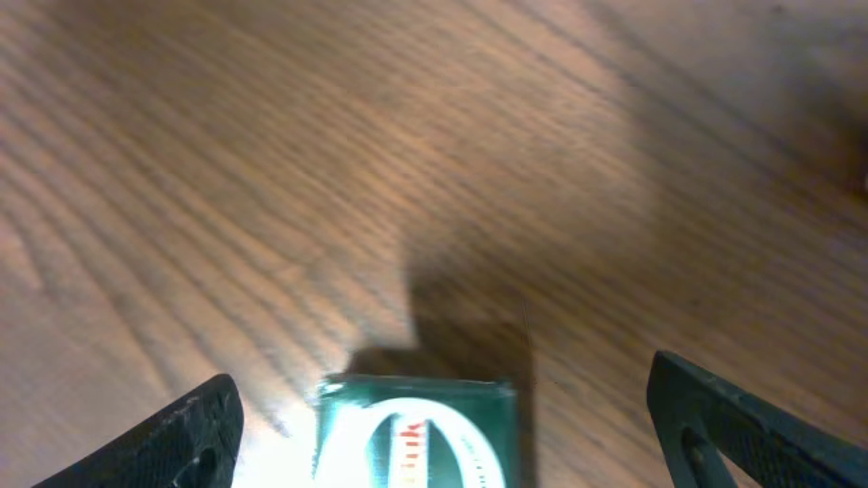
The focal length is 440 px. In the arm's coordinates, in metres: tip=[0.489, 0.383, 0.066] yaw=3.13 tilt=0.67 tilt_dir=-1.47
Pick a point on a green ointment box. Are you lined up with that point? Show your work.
Green ointment box: at (417, 433)
Spot straight below the gripper: (440, 389)
Gap right in the picture ~ -0.007 m
Gap up in the picture ~ -0.012 m
Picture right, in the arm's axes = (cos(yaw), sin(yaw)) = (cos(3.13), sin(3.13)) = (-1.000, 0.012)
Picture up, in the arm's axes = (-sin(yaw), cos(yaw)) = (-0.012, -1.000)
Move = gap right * picture right + gap up * picture up = -0.007 * (-1.000, 0.012) + (-0.012) * (-0.012, -1.000) = (0.007, 0.012) m
Goal = tip + move = (0.489, 0.383) + (0.007, 0.012) = (0.496, 0.395) m
Length of the move = sqrt(0.007**2 + 0.012**2) = 0.014 m
Lined up (within 0.02 m)? 0.014 < 0.02, so yes
